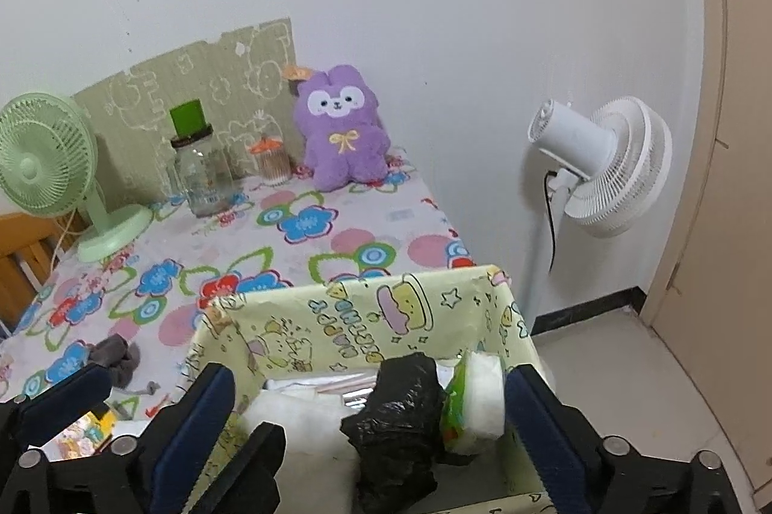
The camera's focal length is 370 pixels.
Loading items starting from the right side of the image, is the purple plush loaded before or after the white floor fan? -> after
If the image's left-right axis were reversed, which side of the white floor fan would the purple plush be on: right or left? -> right
